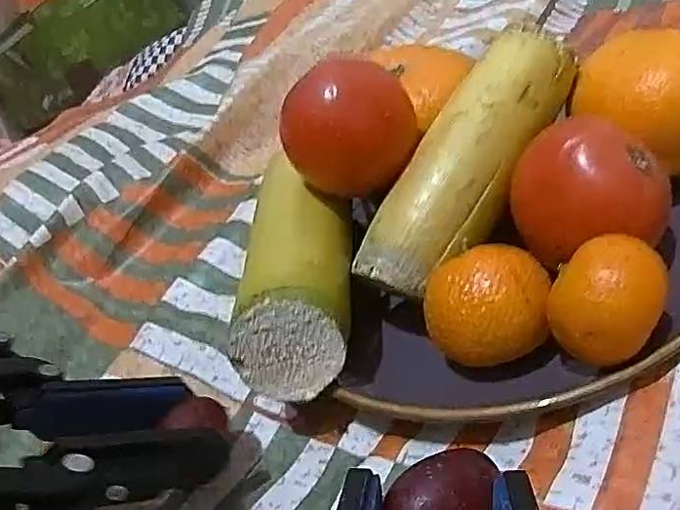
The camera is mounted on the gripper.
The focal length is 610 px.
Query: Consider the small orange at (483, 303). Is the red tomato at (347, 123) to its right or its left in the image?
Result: left
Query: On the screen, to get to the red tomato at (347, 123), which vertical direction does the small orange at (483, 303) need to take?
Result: up
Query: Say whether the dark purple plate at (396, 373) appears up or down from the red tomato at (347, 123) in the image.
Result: down
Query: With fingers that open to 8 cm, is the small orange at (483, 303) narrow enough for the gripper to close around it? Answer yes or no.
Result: Yes
